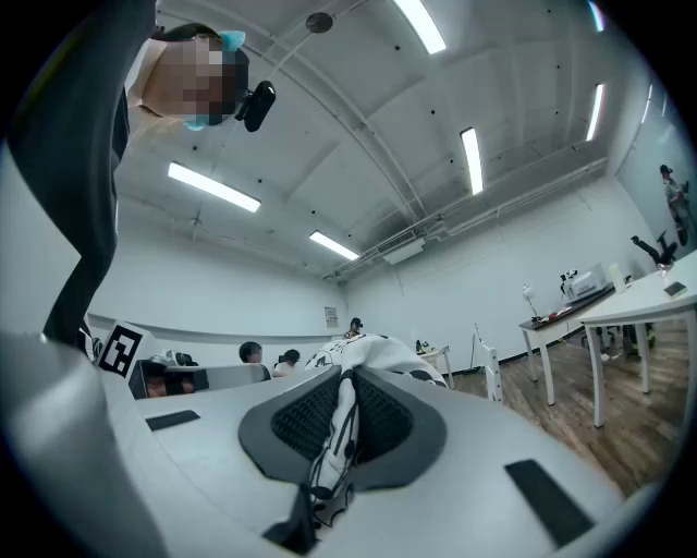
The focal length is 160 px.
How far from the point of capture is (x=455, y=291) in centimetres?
319.4

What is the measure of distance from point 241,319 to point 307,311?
1.537 m

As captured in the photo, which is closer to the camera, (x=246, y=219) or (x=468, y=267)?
(x=246, y=219)

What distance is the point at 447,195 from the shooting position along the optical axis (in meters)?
3.126

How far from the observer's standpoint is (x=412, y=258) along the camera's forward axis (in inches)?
157.69

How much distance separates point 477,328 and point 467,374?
973 millimetres

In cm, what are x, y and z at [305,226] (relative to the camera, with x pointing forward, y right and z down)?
(310.2, -85.7, -113.6)

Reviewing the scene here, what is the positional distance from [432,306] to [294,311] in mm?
3119

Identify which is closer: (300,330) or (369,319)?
(300,330)

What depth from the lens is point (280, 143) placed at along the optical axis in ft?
5.644

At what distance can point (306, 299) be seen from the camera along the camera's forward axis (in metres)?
3.895

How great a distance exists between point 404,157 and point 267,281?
3.524m

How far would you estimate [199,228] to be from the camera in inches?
86.39

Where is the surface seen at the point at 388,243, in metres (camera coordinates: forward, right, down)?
(3.527, 0.886, -0.881)

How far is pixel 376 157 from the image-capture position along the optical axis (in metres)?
2.072

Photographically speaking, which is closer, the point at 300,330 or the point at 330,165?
the point at 330,165

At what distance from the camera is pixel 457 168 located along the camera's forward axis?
2496 millimetres
